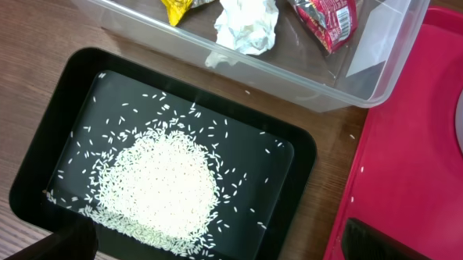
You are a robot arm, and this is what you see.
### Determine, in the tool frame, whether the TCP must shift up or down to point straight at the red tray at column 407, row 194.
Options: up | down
down

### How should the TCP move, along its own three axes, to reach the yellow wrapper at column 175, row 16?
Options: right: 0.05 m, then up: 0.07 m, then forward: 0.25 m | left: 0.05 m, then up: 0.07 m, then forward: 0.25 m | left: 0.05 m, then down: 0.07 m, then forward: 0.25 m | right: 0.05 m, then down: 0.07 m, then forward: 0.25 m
left: 0.05 m, then up: 0.07 m, then forward: 0.25 m

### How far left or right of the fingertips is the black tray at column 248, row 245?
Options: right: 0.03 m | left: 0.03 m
right: 0.03 m

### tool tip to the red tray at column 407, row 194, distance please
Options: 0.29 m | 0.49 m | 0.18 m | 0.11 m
0.29 m

